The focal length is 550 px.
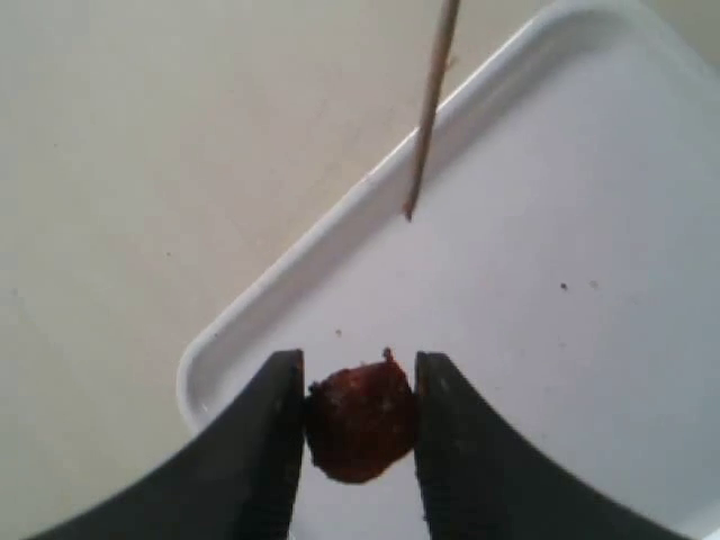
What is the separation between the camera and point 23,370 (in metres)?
0.319

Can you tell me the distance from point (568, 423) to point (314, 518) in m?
0.124

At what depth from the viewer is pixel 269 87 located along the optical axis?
256 mm

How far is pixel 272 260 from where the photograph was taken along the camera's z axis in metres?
0.260

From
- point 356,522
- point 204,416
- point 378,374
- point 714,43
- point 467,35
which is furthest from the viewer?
point 204,416

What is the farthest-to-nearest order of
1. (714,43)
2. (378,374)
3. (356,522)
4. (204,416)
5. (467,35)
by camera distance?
(204,416), (356,522), (467,35), (714,43), (378,374)

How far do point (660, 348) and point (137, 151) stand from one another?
0.251m

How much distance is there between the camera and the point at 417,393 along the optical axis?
0.112 m

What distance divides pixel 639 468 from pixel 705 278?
0.245 ft

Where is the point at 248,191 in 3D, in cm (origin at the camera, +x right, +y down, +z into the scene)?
(-5.2, -2.5, 26.3)

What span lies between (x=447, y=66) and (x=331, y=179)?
68mm

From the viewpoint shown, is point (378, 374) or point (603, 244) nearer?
point (378, 374)

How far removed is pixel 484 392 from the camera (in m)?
0.228

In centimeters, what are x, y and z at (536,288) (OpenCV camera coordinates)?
(7.0, 1.7, 21.9)

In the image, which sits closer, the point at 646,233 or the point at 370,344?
the point at 646,233

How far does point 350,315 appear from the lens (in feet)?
0.808

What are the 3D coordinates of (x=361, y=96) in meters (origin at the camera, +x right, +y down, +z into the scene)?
(0.002, -0.065, 0.241)

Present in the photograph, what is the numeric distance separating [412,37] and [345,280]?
0.107 m

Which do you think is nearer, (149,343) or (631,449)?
(631,449)

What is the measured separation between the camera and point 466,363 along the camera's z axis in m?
0.230

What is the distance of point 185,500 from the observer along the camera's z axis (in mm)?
65

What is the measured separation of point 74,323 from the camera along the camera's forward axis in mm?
304

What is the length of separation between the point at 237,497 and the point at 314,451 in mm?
51
